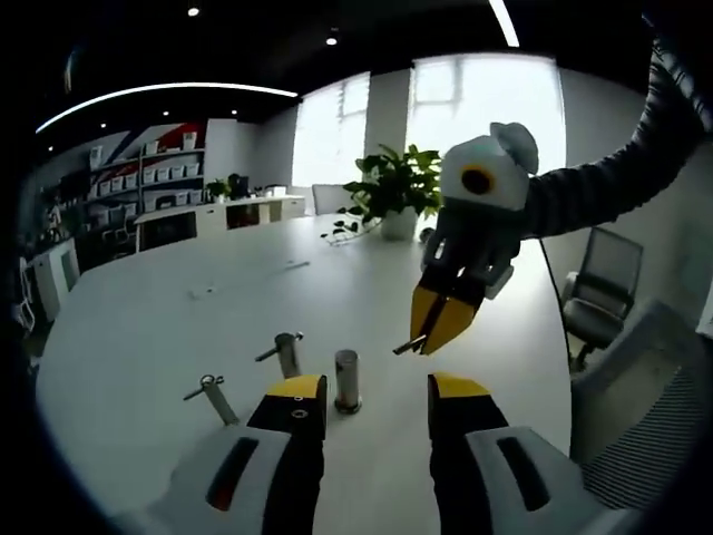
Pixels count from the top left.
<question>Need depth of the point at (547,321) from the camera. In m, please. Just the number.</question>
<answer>0.357</answer>
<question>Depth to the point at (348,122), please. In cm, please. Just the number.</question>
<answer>309.1</answer>
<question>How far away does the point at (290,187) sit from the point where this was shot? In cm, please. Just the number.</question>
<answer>426.2</answer>
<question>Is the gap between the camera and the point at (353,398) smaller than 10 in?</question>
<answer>Yes.</answer>
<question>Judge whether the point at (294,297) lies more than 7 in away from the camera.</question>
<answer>Yes.</answer>
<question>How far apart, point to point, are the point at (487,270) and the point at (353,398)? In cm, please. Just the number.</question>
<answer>15.9</answer>
